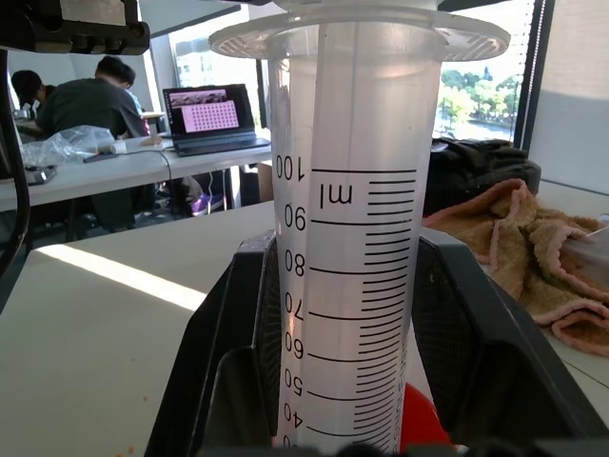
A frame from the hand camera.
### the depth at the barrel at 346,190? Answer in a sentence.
Measured from the camera, the barrel at 346,190 is 72 mm away.

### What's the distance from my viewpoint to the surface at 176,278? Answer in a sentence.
The surface at 176,278 lies at roughly 409 mm from the camera.

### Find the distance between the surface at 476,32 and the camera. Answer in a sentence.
From the viewpoint of this photo, the surface at 476,32 is 70 mm away.

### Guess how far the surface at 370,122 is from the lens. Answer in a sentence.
The surface at 370,122 appears at a camera distance of 70 mm.

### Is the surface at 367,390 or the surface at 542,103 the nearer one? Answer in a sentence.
Between the surface at 367,390 and the surface at 542,103, the lens is nearest to the surface at 367,390.

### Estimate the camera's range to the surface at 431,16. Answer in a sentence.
The surface at 431,16 appears at a camera distance of 66 mm.

